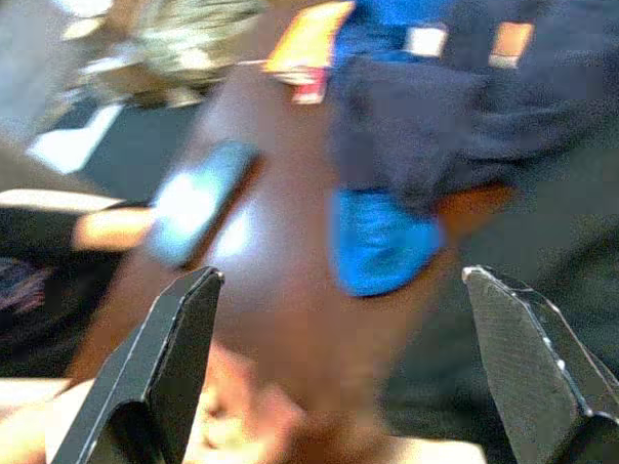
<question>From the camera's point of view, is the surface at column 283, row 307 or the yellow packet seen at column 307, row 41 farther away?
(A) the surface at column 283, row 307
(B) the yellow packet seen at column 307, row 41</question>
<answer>B</answer>
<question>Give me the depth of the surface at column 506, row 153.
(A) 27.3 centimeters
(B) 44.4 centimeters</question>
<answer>A</answer>
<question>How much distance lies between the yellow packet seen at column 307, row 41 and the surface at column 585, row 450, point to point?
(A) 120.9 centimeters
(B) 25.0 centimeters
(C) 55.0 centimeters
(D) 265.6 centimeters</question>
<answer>C</answer>
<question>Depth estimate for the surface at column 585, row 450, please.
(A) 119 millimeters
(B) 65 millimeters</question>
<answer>B</answer>
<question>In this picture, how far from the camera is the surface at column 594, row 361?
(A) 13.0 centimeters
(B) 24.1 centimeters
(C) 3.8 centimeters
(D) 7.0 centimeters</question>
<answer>D</answer>
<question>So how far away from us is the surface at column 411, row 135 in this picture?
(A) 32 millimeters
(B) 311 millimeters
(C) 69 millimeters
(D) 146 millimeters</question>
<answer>B</answer>
